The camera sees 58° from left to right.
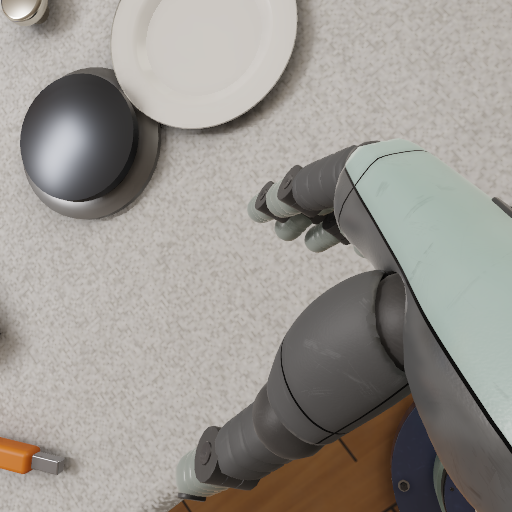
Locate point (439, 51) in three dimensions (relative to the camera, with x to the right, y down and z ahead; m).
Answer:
(0.153, -0.170, 0.384)

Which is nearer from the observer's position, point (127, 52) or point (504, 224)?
point (504, 224)

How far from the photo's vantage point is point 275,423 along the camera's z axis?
11.8 cm

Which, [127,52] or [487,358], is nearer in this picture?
[487,358]

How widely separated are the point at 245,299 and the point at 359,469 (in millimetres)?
904

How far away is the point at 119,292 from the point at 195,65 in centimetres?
22.5

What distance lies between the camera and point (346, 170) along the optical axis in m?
0.13

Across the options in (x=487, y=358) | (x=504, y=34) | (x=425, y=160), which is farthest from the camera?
(x=504, y=34)

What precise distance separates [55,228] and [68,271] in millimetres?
46

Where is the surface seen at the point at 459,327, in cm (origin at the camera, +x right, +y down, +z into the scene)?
(3.4, 1.2, 7.8)

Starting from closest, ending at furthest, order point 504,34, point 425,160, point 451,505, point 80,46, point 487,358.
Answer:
point 487,358 → point 425,160 → point 504,34 → point 80,46 → point 451,505

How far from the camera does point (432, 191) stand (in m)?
0.10

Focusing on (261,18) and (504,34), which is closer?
(504,34)

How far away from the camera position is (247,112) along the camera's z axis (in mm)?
420

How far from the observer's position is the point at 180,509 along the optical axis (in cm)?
123.1

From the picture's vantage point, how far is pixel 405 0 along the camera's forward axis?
1.286 feet

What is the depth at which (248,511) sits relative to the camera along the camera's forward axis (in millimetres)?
1188

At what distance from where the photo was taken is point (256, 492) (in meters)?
1.19

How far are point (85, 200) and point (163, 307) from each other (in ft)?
0.41

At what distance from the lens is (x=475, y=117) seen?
37.5cm

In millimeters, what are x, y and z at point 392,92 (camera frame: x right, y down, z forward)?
(116, -138, 391)

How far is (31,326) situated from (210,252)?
7.93 inches

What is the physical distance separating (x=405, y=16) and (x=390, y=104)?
76 mm
